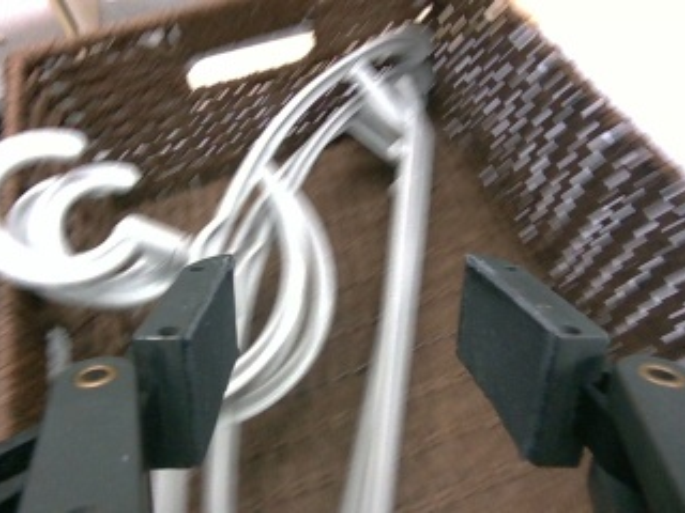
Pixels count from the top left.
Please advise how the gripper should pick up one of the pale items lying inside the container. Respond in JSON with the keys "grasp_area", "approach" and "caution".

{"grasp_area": "a straight, slender section of a single item", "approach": "close the jaws across the narrow width of the section", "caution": "lift slowly, as the curved parts may catch on neighbouring items"}

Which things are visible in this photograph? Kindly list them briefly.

Gripper jaws, a woven basket, and pale hooked items.

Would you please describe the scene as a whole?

Two dark gripper jaws are held open above a brown woven container. Several pale, slender items with curved, hook-like ends lie overlapping inside it. The image is somewhat blurry, and the area beyond the upper right edge is very bright.

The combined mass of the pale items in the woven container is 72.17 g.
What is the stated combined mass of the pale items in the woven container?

The combined mass of the pale items is stated to be 72.17 g.

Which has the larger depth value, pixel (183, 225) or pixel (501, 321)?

pixel (183, 225)

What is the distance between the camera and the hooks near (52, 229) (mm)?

approximately 176mm

